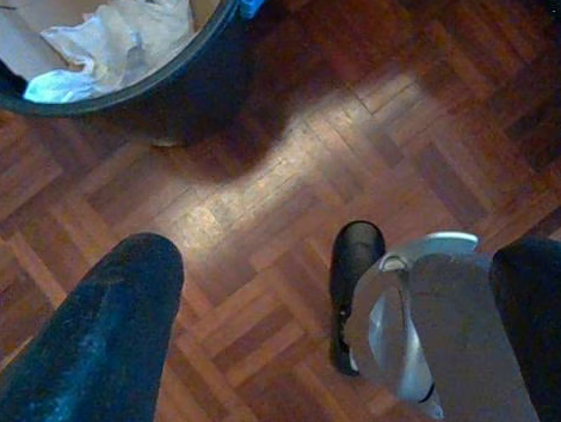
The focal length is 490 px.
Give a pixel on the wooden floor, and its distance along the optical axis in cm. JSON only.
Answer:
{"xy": [279, 184], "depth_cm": 64.0}

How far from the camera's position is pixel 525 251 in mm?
90

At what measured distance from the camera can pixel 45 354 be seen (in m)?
0.06

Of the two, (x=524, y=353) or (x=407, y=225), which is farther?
(x=407, y=225)

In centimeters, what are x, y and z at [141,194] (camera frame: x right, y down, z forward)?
(-18.3, -2.2, 65.0)

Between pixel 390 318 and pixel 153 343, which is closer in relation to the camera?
pixel 153 343

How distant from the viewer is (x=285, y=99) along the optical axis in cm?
64.6

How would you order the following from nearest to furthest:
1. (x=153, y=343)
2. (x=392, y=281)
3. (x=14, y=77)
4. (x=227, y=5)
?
(x=153, y=343)
(x=392, y=281)
(x=227, y=5)
(x=14, y=77)

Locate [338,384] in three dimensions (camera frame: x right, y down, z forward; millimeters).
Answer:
(75, 226, 618)

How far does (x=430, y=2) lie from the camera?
64.2 cm

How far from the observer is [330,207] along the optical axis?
0.63 metres

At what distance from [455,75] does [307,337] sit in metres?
0.40

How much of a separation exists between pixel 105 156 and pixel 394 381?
0.51 m

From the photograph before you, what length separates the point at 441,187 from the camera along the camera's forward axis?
24.70 inches

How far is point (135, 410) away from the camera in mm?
71

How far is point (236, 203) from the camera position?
2.105 feet

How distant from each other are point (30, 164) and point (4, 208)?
68mm

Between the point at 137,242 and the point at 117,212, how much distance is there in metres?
0.59
